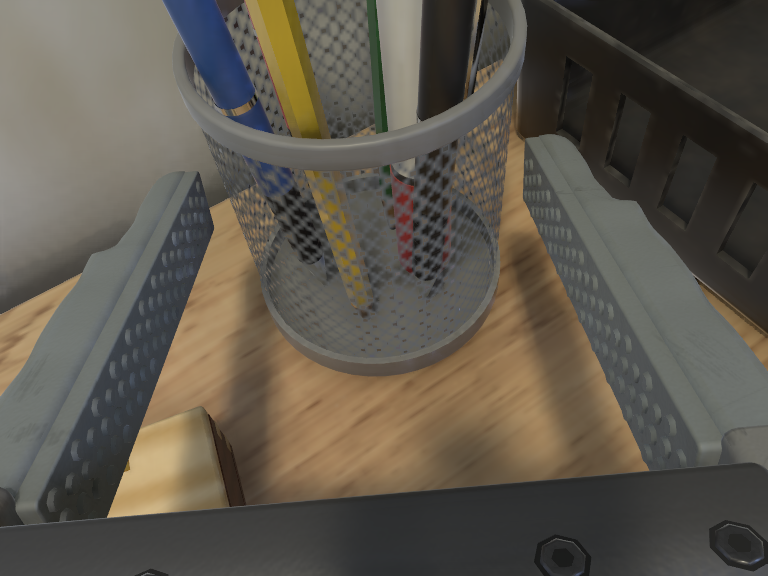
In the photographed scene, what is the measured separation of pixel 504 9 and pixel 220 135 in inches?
2.93

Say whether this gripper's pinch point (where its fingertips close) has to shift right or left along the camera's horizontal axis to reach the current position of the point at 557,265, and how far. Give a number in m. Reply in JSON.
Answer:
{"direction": "right", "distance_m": 0.042}

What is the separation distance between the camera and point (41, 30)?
191 mm

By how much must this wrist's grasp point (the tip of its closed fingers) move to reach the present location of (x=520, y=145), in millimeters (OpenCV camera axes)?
(60, -31, 96)

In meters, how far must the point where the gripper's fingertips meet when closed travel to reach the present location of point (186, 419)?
0.077

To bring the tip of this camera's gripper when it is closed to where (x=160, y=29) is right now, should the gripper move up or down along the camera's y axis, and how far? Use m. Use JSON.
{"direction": "up", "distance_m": 0.057}

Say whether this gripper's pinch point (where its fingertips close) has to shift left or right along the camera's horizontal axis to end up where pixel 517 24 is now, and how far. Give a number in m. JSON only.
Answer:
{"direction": "right", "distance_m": 0.035}

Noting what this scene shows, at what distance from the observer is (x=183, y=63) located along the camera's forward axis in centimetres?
14.6

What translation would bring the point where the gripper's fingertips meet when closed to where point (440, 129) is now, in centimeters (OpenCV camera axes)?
(1.6, -0.5, -3.7)

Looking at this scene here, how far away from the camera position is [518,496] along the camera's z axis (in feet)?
0.204

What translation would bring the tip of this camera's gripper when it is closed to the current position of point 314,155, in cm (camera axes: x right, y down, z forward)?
(-0.9, 0.0, -3.8)

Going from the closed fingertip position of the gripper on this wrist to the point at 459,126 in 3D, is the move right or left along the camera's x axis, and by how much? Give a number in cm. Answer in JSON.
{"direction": "right", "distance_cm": 2.0}

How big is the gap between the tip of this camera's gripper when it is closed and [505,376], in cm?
7.9

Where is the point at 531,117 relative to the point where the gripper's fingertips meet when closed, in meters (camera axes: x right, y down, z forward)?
(0.061, -0.038, 0.081)

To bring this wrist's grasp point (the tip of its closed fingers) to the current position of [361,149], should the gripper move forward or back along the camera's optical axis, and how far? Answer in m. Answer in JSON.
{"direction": "back", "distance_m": 0.039}

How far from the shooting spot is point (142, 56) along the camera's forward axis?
213 millimetres

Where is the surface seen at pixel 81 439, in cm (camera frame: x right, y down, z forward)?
(-4.3, 2.2, 9.3)

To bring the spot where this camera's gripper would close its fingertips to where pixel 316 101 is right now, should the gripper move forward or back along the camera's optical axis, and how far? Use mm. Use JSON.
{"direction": "back", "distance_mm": 40}

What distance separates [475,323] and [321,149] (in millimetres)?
96

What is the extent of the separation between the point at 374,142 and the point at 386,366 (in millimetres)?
90
